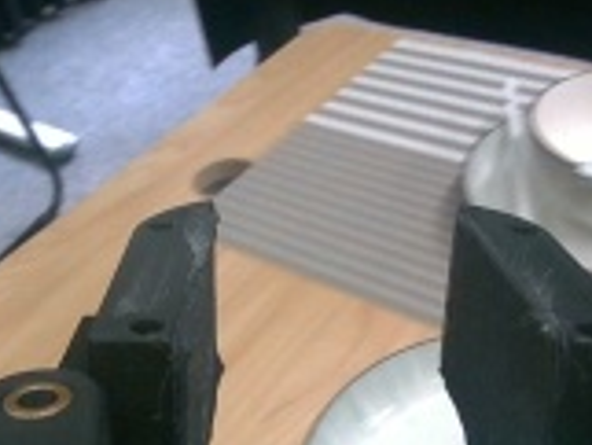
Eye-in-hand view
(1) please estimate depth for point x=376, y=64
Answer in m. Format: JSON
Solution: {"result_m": 0.703}
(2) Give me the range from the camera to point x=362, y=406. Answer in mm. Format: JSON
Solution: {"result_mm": 381}
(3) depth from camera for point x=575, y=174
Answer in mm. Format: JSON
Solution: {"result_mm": 436}
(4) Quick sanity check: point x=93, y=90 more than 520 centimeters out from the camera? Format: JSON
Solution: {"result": false}
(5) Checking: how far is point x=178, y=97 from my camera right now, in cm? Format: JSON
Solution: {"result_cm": 199.6}
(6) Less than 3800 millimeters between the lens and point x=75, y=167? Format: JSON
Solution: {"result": true}
